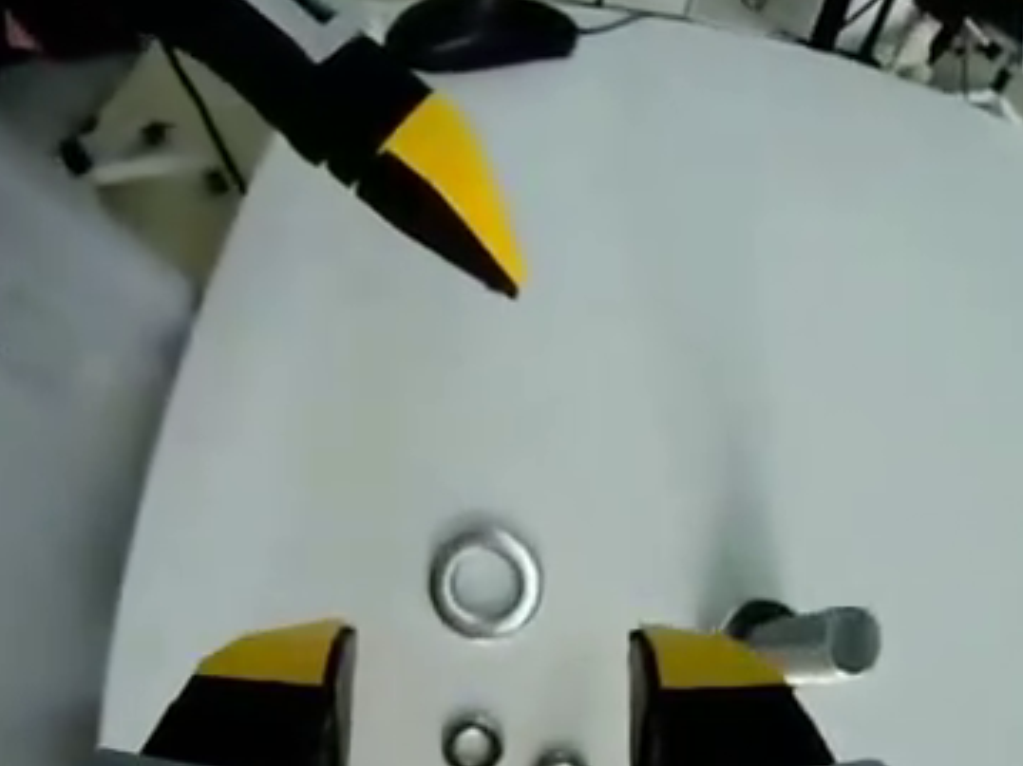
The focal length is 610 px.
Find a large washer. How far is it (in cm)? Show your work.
Position in the image: (485, 579)
Edge pixels: (431, 582), (539, 582)
Size in pixels = 539 - 431 = 108 px
True size ≈ 3.5 cm
Depth = focal length × true size / size in pixels = 610 × 3.5 / 108 = 19.8 cm
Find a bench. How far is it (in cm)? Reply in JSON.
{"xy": [899, 303], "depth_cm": 23.5}
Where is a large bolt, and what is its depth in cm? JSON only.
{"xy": [799, 644], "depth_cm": 12.4}
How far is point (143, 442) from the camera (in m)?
0.217
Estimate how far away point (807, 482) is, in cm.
19.7
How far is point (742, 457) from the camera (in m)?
0.204
